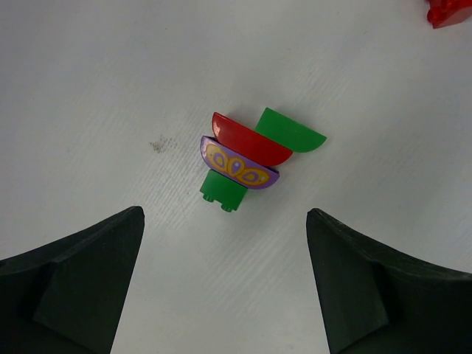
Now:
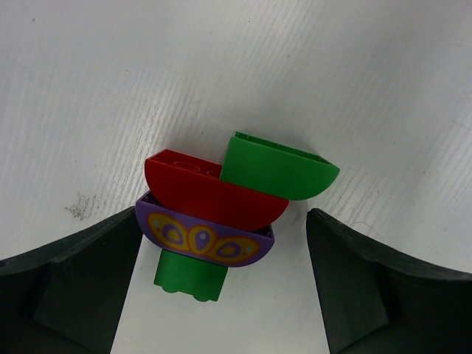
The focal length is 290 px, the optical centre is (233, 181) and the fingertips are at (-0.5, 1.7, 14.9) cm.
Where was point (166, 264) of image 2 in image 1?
[210, 179]
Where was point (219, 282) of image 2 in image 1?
[240, 197]
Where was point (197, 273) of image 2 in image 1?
[227, 188]
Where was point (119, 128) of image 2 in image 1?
[197, 98]
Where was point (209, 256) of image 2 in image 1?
[237, 178]
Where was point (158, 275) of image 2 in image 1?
[203, 186]
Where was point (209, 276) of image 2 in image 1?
[235, 192]
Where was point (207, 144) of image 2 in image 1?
[251, 116]
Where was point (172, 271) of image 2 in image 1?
[212, 184]
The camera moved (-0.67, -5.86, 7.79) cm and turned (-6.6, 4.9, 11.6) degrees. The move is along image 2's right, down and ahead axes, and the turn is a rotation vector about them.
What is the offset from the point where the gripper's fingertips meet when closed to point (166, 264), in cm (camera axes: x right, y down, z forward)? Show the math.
Same point in image 1: (210, 179)
Lens distortion: small
With the camera's turn undone = (210, 179) rotated by (6.6, -4.9, -11.6) degrees = (181, 153)
Parallax in y = 153 - 264 = -111 px
Pixels from centre = 153 - 181 = -28 px
Depth = (focal length * move down - pixels from centre * move ahead) / parallax = (290 * (-5.86) - (-28) * 7.79) / (-111) = (-1699.4 - (-218.12)) / (-111) = -1481.28 / (-111) = 13.3 cm
Right of the camera = (x - centre x) * depth / focal length = (166 - 233) * 13.3 / 290 = -3.1 cm
Down from the camera = (y - centre y) * depth / focal length = (264 - 181) * 13.3 / 290 = 3.8 cm
Offset = (right, down, depth) - fingertips = (-3.1, 3.8, 13.3) - (-0.5, 1.7, 14.9) = (-2.6, 2.1, -1.6) cm
Would closing now pinch that exact spot? maybe
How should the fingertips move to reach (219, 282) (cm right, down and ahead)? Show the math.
Same point in image 1: (240, 197)
Lens distortion: small
With the camera's turn undone = (240, 197) rotated by (6.6, -4.9, -11.6) degrees = (215, 165)
Parallax in y = 165 - 282 = -117 px
Pixels from centre = 165 - 181 = -16 px
Depth = (focal length * move down - pixels from centre * move ahead) / parallax = (290 * (-5.86) - (-16) * 7.79) / (-117) = (-1699.4 - (-124.64)) / (-117) = -1574.76 / (-117) = 13.5 cm
Right of the camera = (x - centre x) * depth / focal length = (219 - 233) * 13.5 / 290 = -0.7 cm
Down from the camera = (y - centre y) * depth / focal length = (282 - 181) * 13.5 / 290 = 4.7 cm
Offset = (right, down, depth) - fingertips = (-0.7, 4.7, 13.5) - (-0.5, 1.7, 14.9) = (-0.2, 3.0, -1.4) cm
Would closing now pinch that exact spot? maybe
